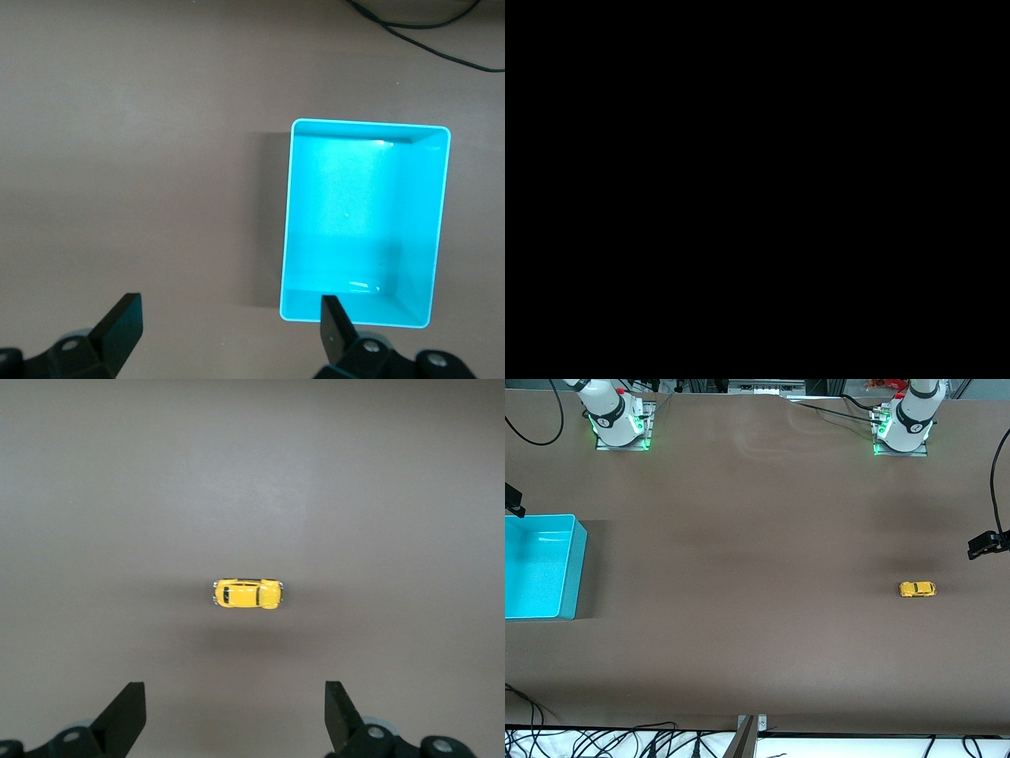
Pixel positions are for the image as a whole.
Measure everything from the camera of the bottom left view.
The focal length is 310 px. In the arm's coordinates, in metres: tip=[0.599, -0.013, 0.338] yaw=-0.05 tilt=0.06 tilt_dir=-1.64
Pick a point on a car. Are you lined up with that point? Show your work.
Car: at (247, 592)
Where the gripper would land: (248, 583)
Error right in the picture ≈ -0.001 m
Error up in the picture ≈ -0.011 m
Picture right, in the arm's axes = (cos(yaw), sin(yaw)) = (cos(-0.05), sin(-0.05)) = (0.999, -0.050)
Picture up, in the arm's axes = (-sin(yaw), cos(yaw)) = (0.050, 0.999)
Move = error right * picture right + error up * picture up = -0.001 * (0.999, -0.050) + (-0.011) * (0.050, 0.999) = (-0.002, -0.011) m
Target = tip + move = (0.599, -0.013) + (-0.002, -0.011) = (0.597, -0.024) m
Length of the move = sqrt((-0.002)^2 + (-0.011)^2) = 0.011 m
Lined up (within 0.02 m)? 0.011 < 0.02, so yes
